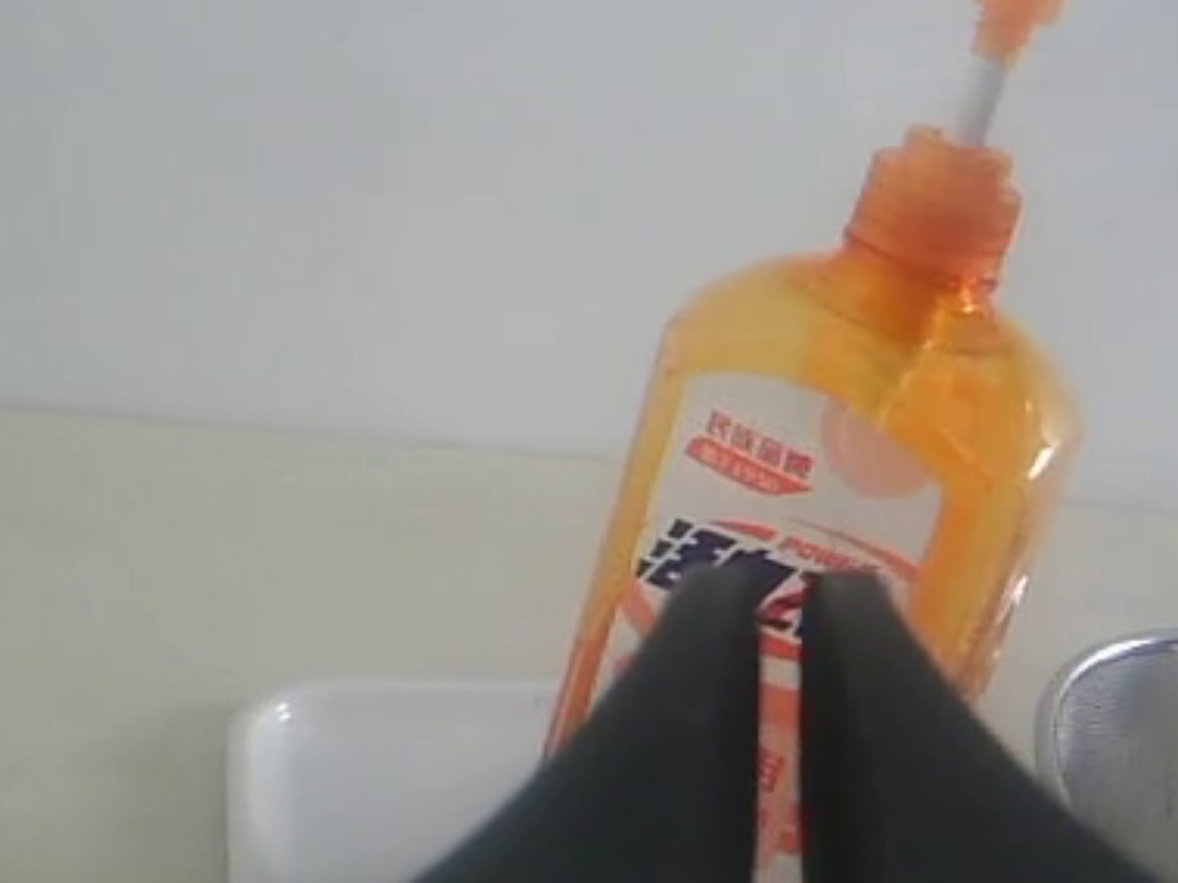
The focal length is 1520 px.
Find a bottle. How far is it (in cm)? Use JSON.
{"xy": [846, 408], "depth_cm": 29.6}
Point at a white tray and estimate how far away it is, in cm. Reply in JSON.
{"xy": [355, 775], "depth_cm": 44.8}
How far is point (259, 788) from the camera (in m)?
0.428
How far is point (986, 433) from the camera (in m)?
0.297
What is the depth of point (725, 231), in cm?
63.9
